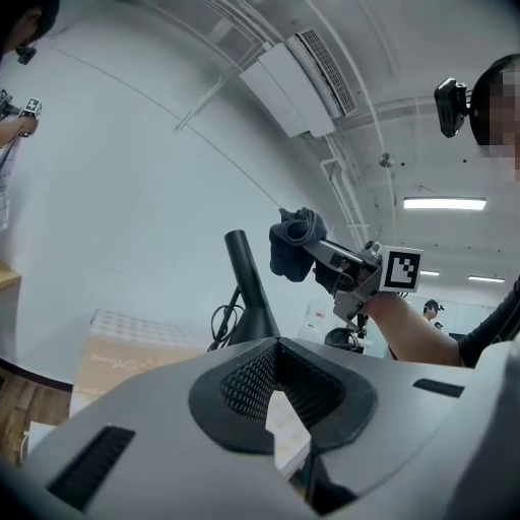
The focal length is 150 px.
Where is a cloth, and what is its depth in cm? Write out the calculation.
Location: (301, 228)
Edges: (278, 274), (308, 209)
Apparent span = √((308 - 278)² + (274 - 209)²) = 72 px
Physical span ≈ 12.3 cm
Distance from the camera = focal length · physical span / apparent span = 150 · 12.3 / 72 = 25.6 cm
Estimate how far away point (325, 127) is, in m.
1.23
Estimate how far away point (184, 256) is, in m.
1.01
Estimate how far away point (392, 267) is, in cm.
18.5
